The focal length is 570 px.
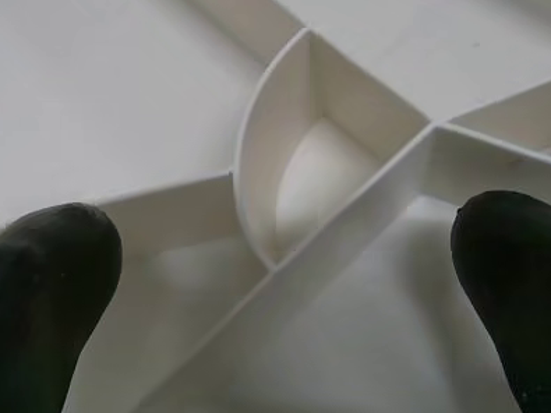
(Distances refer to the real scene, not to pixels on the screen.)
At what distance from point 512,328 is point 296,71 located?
0.208 ft

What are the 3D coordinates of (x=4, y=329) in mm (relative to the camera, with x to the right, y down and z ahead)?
(-30, 13, 61)

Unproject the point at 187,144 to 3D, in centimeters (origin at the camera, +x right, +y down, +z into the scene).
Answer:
(-2.1, -1.5, 13.7)

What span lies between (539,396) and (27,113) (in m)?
0.139

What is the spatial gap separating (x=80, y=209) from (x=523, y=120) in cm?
8.1

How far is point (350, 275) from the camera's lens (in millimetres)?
112

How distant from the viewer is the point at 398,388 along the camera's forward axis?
105 millimetres

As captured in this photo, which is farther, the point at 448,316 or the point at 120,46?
the point at 120,46

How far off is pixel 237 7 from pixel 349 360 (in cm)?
8.7

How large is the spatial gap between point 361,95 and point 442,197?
0.083 ft

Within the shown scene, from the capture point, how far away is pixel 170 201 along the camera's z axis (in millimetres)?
108

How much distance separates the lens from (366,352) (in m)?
0.108

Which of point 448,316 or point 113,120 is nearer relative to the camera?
point 448,316

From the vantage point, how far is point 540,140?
0.109 meters

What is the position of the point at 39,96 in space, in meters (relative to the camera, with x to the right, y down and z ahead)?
(-0.067, -0.031, 0.155)

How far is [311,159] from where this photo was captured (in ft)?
0.402

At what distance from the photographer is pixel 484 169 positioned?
107 millimetres

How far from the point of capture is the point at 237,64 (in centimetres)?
14.2

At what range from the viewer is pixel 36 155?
0.148 m

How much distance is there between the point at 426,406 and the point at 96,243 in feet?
0.208

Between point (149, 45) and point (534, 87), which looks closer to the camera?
point (534, 87)
